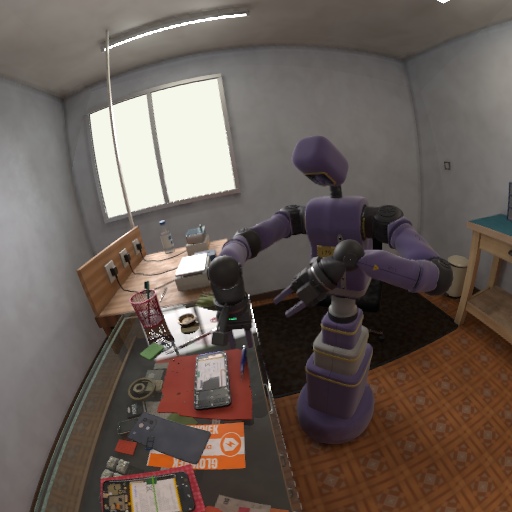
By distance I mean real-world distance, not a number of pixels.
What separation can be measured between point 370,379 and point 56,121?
3351mm

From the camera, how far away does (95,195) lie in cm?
194.6

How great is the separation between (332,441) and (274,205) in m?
1.93

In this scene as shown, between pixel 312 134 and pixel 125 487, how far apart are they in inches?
97.91

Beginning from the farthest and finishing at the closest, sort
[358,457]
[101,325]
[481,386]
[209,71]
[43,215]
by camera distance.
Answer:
[209,71], [43,215], [481,386], [358,457], [101,325]

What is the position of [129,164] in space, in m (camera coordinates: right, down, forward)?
(-1.151, -0.833, 1.903)

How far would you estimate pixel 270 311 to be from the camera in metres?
2.31

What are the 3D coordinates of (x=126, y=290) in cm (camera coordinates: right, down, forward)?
(-58.4, 15.6, 98.5)

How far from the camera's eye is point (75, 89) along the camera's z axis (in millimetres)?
1486

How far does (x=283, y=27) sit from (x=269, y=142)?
3.569 ft

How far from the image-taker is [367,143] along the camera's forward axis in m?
2.13

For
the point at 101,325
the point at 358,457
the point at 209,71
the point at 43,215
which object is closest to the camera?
the point at 101,325

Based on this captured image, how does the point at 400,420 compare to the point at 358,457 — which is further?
the point at 400,420

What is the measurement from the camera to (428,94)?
5.670 ft

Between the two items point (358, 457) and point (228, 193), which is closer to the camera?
point (358, 457)

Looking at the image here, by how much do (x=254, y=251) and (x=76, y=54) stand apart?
200.3 cm

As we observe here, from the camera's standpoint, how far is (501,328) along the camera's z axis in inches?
41.07

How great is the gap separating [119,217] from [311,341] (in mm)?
2015

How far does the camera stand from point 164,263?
1267 millimetres

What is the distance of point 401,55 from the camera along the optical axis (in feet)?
5.58

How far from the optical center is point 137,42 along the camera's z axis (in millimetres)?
1184

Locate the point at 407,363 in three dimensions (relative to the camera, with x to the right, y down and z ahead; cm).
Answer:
(105.5, 74.8, 135.2)

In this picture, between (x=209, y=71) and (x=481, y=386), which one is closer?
(x=481, y=386)
